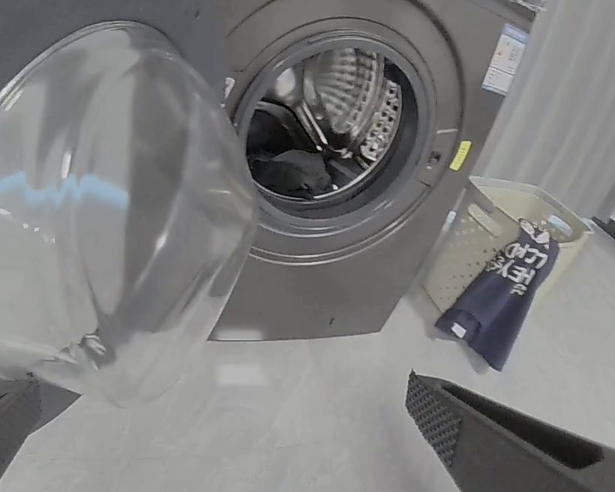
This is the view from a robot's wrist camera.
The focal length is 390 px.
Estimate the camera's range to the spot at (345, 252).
72.2cm
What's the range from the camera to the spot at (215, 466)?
58.9cm
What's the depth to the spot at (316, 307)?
79.6cm
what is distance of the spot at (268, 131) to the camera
83.1cm
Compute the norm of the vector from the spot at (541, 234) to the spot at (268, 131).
67.1cm
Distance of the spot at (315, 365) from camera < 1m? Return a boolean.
true
